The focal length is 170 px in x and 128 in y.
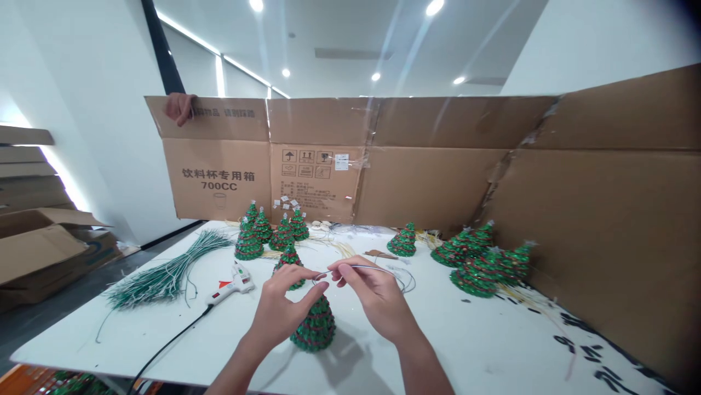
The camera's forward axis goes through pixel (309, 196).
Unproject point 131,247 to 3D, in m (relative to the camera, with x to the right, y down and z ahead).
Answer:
(-1.627, 0.622, 1.566)

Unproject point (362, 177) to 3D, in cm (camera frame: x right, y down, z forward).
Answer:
(21.7, -10.2, 69.4)

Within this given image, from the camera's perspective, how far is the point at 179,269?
19.89 inches

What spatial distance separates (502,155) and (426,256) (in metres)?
0.539

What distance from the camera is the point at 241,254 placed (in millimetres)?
579

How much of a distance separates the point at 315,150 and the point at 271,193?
1.068 ft

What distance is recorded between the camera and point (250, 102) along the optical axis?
618 mm

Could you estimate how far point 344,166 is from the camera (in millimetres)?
675

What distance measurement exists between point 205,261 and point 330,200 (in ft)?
1.754

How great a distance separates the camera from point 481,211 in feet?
2.250

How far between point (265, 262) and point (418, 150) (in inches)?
29.48

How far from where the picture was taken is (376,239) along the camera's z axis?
0.759 metres

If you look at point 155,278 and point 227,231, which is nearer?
point 155,278

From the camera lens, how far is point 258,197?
2.635 ft

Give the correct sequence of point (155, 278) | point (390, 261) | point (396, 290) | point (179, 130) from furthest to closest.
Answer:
point (179, 130) > point (390, 261) > point (155, 278) > point (396, 290)

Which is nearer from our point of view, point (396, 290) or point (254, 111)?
point (396, 290)

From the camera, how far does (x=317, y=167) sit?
701 millimetres

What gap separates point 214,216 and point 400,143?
916mm

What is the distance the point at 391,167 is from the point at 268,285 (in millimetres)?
644

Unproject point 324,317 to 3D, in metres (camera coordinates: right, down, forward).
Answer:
(0.030, 0.307, 0.327)

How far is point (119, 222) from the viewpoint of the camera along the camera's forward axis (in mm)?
1574

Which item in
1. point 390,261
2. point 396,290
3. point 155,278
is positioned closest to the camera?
point 396,290

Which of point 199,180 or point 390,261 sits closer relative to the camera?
point 390,261
